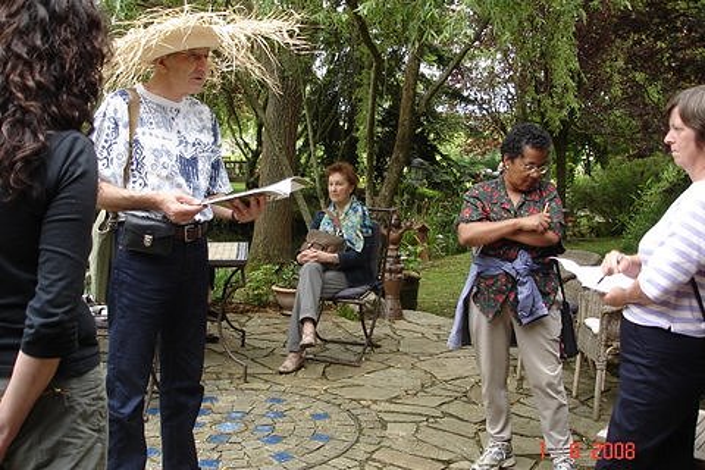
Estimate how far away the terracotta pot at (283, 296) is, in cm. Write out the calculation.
Edges: (284, 286), (284, 311)
Physical size: about 22.3 cm
Size in pixels = 311 - 286 = 25 px
Focal length: about 760 px
Distance = focal length * physical size / size in pixels = 760 * 22.3 / 25 = 677.9 cm
